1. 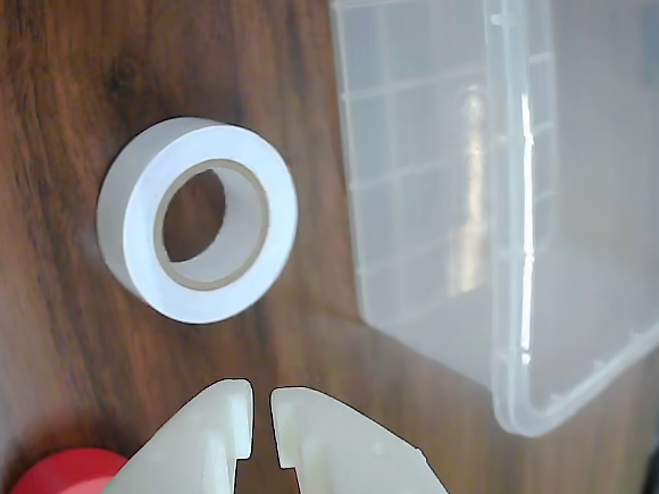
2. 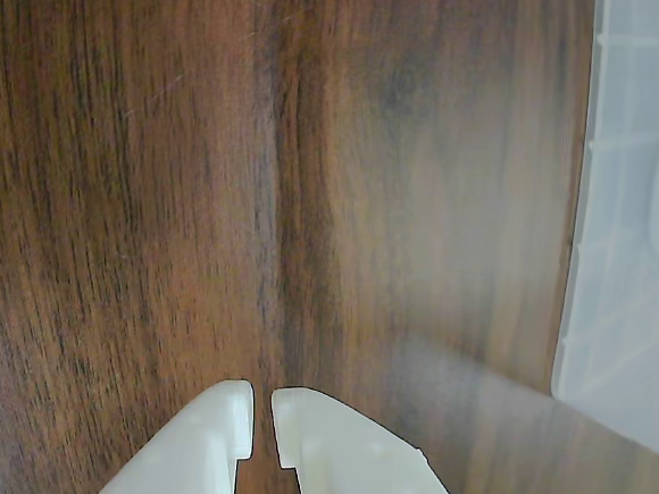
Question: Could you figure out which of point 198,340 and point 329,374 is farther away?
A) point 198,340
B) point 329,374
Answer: B)

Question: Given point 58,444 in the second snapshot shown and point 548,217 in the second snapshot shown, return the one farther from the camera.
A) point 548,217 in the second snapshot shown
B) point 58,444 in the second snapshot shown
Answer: A)

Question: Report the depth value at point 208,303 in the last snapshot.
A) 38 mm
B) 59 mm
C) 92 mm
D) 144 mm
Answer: D)

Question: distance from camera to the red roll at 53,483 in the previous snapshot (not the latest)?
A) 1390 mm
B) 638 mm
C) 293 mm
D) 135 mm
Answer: D)

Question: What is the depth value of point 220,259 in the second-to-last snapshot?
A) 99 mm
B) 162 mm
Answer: B)

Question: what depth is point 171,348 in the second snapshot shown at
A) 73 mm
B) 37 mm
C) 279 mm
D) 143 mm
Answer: D)

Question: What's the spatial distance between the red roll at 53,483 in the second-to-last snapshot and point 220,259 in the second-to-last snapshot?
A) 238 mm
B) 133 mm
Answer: B)

